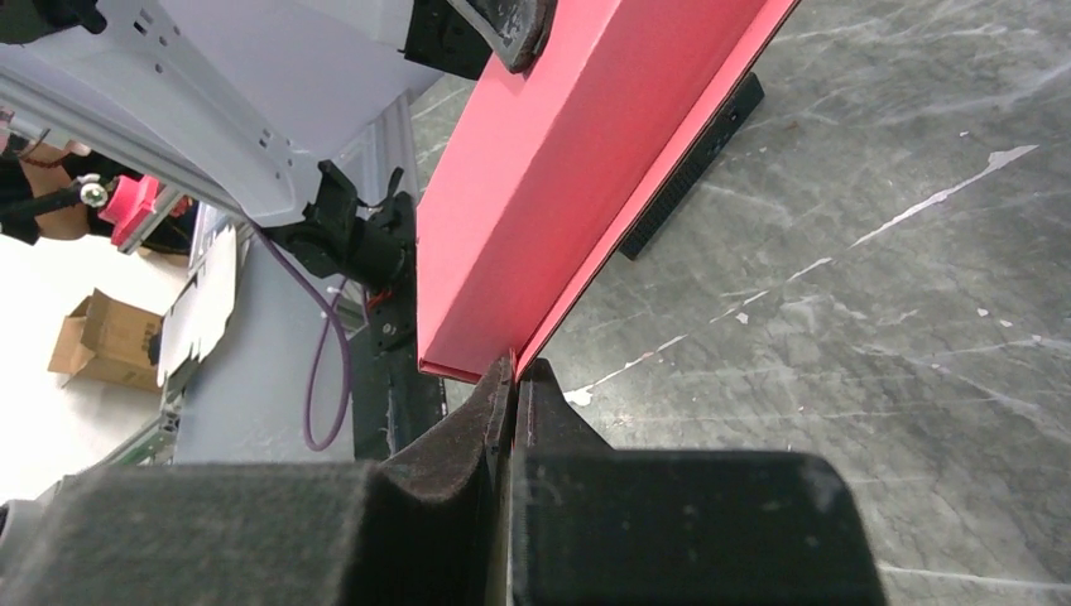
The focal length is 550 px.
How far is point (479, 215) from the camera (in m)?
0.135
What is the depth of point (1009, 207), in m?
0.288
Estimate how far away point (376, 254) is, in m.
0.558
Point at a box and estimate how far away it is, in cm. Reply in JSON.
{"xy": [109, 328], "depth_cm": 234.3}
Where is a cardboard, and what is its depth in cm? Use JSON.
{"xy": [577, 129], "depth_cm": 11.0}
